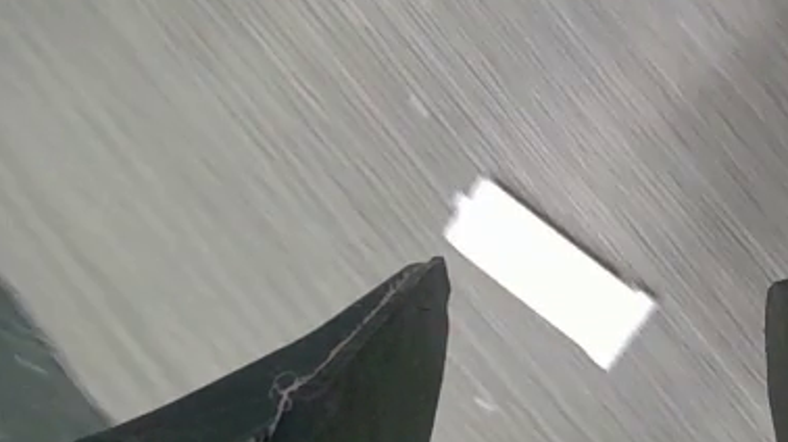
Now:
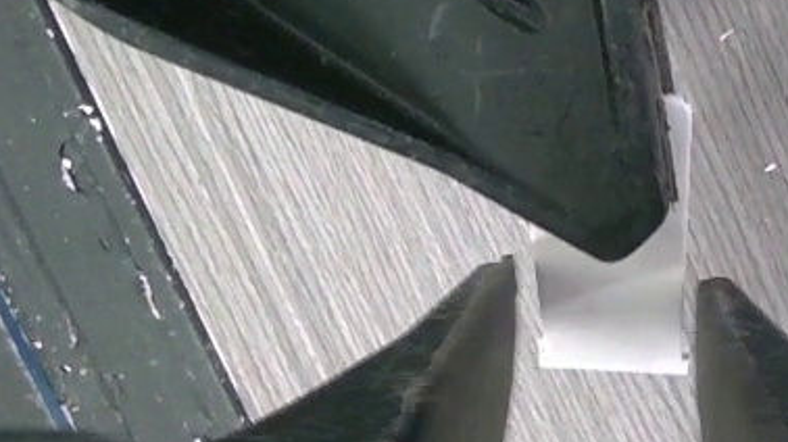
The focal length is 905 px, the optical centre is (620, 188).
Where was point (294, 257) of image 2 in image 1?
[118, 295]
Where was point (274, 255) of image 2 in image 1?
[103, 298]
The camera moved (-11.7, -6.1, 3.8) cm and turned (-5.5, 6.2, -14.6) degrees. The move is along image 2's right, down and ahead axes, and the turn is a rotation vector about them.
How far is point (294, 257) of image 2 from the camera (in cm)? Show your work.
Match in image 1: (118, 295)
Lens distortion: small
With the camera's turn undone = (118, 295) rotated by (5.5, -6.2, 14.6) degrees = (-18, 61)
Disparity in x = -18 - 294 = -312 px
Pixels from centre = -18 - 620 = -638 px
Depth = (focal length × move right - pixels from centre × move ahead) / disparity = (905 × (-11.7) - (-638) × 3.8) / (-312) = (-10588.5 - (-2424.4)) / (-312) = -8164.1 / (-312) = 26.2 cm
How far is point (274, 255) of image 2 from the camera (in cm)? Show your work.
Match in image 1: (103, 298)
Lens distortion: small
With the camera's turn undone = (103, 298) rotated by (5.5, -6.2, 14.6) degrees = (-36, 60)
Disparity in x = -36 - 274 = -310 px
Pixels from centre = -36 - 620 = -656 px
Depth = (focal length × move right - pixels from centre × move ahead) / disparity = (905 × (-11.7) - (-656) × 3.8) / (-310) = (-10588.5 - (-2492.8)) / (-310) = -8095.7 / (-310) = 26.1 cm
